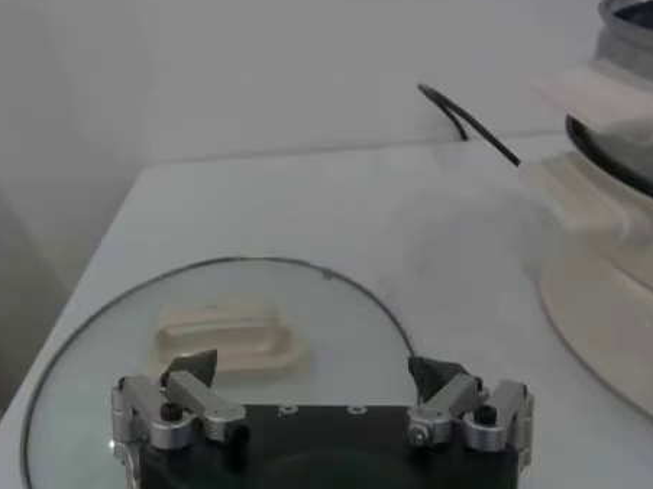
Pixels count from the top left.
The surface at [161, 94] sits 60.3 centimeters from the camera.
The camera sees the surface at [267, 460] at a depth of 13.6 centimeters.
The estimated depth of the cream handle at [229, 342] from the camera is 32.6 centimeters.
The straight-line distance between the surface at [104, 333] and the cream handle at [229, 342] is 13.5 centimeters.
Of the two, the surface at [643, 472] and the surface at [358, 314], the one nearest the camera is the surface at [643, 472].
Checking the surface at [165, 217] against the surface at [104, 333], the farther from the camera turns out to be the surface at [165, 217].
